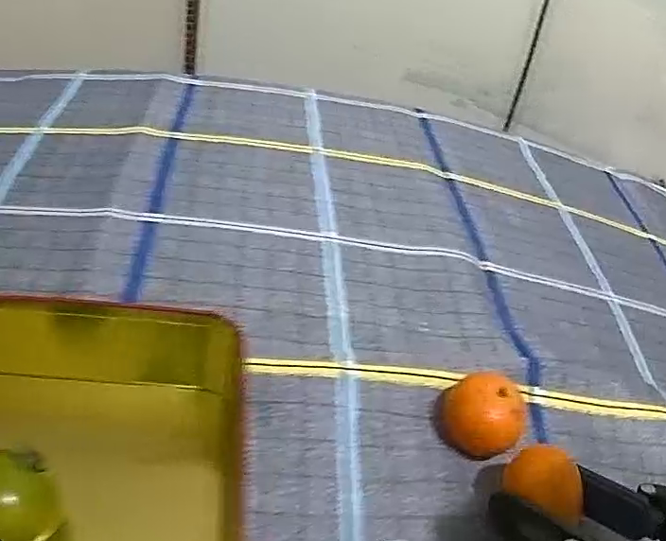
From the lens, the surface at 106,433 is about 0.21 metres away.
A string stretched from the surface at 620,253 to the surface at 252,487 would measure 0.36 metres.
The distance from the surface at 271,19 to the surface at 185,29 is 0.12 metres.
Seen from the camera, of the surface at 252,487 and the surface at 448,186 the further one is the surface at 448,186.
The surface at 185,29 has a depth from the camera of 0.78 metres.
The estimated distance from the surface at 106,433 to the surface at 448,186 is 0.31 metres.
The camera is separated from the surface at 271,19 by 0.78 metres.
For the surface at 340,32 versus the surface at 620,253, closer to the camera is the surface at 620,253.
